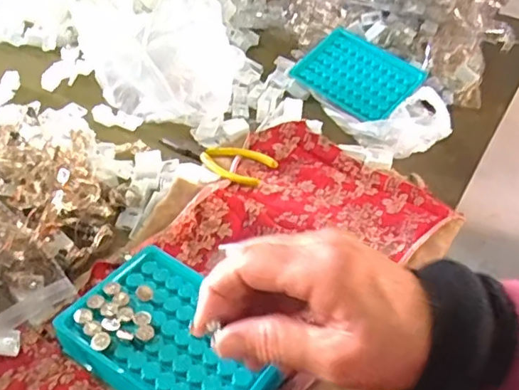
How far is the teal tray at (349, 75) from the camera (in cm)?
64.7
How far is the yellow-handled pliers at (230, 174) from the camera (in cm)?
55.5
